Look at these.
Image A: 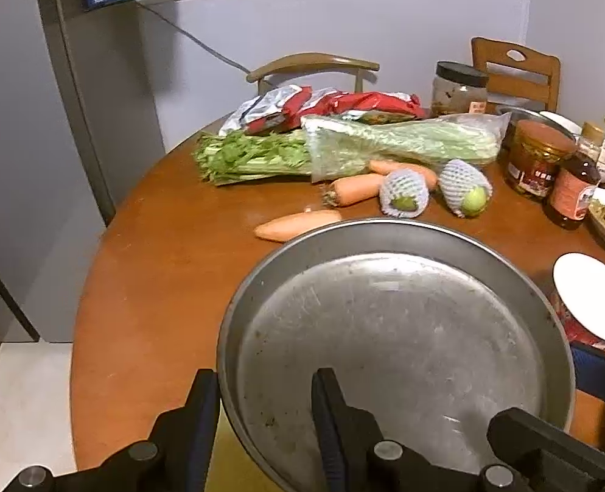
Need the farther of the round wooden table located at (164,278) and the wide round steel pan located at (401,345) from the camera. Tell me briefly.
The round wooden table, by depth.

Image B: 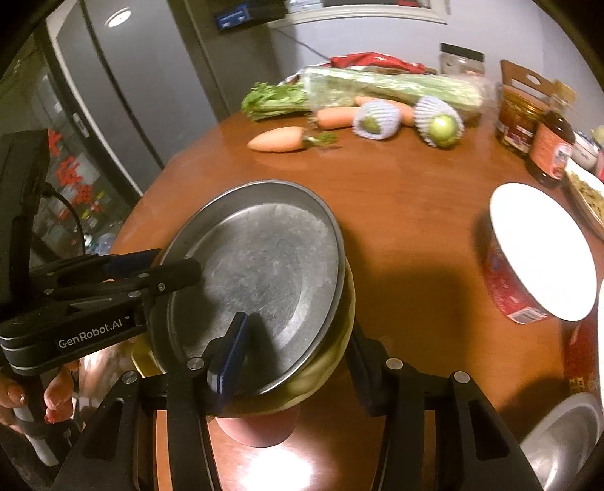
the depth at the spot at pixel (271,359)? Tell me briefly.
It's about 10.7 cm away.

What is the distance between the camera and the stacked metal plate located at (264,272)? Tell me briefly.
13.6 cm, roughly.

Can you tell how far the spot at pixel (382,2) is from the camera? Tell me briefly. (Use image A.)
It's about 114.8 cm away.

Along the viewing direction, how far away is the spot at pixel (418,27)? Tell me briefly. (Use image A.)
Looks like 121.8 cm.

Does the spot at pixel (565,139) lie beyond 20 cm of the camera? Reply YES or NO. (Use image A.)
YES.

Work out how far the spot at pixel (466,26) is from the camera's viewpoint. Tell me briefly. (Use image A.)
It's 121.2 cm away.

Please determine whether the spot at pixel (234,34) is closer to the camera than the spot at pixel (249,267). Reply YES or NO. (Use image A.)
NO.

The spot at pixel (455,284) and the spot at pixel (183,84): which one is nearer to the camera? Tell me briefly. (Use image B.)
The spot at pixel (455,284) is nearer.

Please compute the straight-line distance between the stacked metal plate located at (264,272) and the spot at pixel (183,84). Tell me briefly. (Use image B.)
Around 84.9 cm, point to point.

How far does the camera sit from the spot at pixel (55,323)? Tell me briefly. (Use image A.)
That's 104.2 cm.

